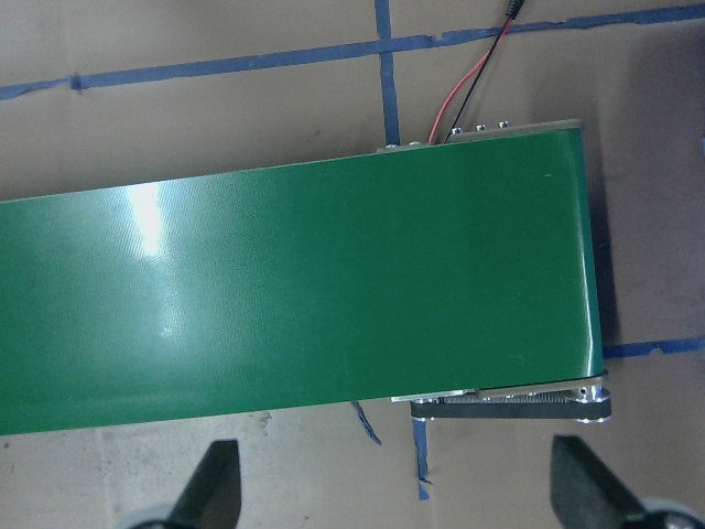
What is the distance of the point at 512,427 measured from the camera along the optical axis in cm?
38.6

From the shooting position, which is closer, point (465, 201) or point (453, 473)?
point (465, 201)

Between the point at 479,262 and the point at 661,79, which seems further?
the point at 661,79

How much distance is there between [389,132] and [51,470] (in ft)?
1.233

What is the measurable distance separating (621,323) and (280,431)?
0.269 meters

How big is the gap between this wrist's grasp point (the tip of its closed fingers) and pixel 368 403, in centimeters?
23.6

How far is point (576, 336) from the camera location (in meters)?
0.306

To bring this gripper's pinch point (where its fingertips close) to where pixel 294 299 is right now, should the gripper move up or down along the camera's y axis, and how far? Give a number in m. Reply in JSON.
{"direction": "up", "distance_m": 0.036}

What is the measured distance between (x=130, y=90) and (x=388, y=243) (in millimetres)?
235

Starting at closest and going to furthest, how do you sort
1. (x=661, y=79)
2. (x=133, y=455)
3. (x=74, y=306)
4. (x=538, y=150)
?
(x=538, y=150) → (x=74, y=306) → (x=661, y=79) → (x=133, y=455)

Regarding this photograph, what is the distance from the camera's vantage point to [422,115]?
0.375 m

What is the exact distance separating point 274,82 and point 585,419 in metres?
0.311

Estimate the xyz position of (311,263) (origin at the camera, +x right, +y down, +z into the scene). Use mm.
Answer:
(-27, 0, 314)

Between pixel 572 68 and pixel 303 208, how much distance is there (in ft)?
0.730

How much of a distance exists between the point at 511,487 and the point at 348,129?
296 millimetres

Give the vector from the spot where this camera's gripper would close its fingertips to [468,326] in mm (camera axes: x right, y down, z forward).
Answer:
(57, -20, 150)

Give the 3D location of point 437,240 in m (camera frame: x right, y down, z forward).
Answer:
(0.050, -0.014, 0.309)

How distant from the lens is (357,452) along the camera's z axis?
0.393 m

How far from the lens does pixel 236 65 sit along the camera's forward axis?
38.0 cm

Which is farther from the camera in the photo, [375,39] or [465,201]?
[375,39]

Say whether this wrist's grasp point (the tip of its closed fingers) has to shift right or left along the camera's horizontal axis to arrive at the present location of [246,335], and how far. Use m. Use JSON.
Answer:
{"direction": "left", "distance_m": 0.079}

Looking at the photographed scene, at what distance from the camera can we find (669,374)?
1.237 ft

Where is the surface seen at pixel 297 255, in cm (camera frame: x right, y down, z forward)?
(-3.5, -0.6, 31.4)

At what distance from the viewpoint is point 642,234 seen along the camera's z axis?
14.64 inches

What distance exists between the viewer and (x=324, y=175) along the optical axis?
1.015ft

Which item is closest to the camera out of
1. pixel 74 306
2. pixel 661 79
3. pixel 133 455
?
pixel 74 306

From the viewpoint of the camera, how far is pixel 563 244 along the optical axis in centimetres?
30.5
